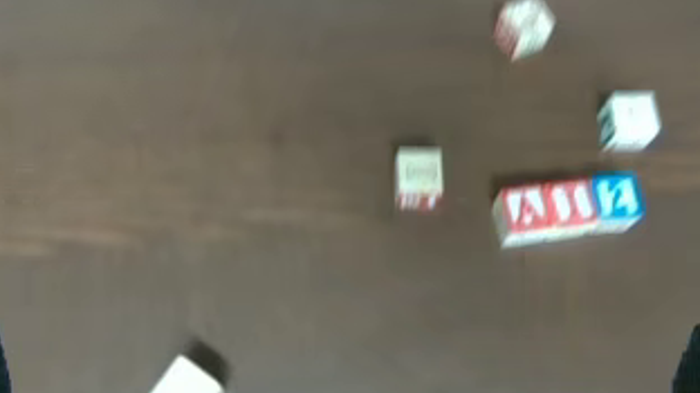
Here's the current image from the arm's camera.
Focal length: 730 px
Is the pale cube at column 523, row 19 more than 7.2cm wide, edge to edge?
No
